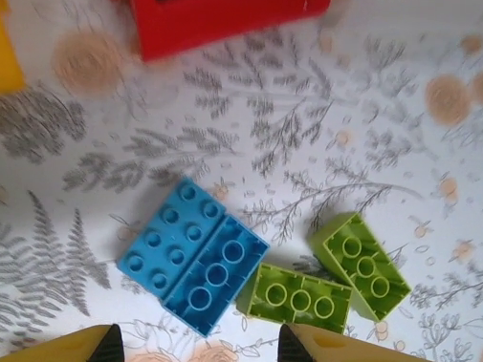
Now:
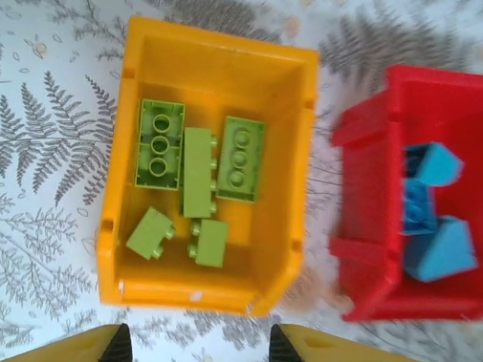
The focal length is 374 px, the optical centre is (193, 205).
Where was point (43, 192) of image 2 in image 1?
out of view
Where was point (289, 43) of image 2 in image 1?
out of view
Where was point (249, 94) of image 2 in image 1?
out of view
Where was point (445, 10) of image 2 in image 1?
out of view
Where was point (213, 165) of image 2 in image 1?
out of view
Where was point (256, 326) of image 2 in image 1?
[50, 125]
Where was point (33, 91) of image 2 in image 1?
out of view
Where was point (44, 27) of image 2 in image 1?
out of view
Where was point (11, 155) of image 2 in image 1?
out of view
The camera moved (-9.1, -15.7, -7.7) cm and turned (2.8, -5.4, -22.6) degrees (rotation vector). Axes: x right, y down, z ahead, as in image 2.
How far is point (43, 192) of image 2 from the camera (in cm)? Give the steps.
In image 1: out of view, so can't triangulate
Estimated depth ~ 28.0 cm
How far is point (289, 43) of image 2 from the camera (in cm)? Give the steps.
In image 1: out of view, so can't triangulate
Estimated depth ~ 31.2 cm
